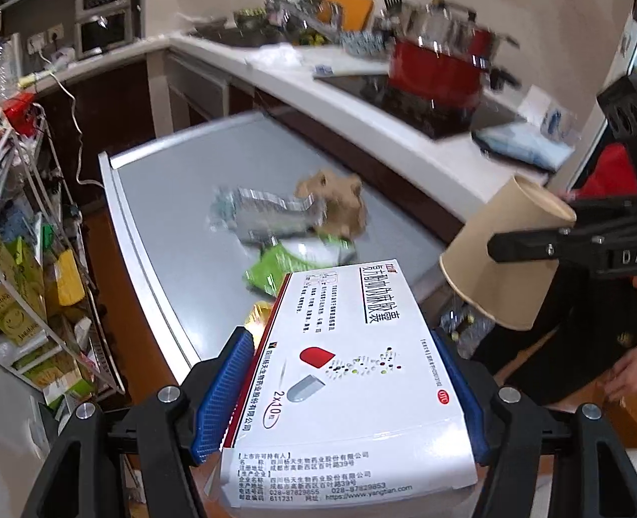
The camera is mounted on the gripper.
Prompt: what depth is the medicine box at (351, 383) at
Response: 91 mm

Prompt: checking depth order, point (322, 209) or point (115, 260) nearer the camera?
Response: point (322, 209)

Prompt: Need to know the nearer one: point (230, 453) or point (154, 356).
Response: point (230, 453)

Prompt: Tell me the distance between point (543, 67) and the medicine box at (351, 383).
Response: 956 mm

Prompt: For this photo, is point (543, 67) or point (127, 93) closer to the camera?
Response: point (543, 67)

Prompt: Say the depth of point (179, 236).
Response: 386 mm

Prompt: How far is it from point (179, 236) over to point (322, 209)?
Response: 197 mm

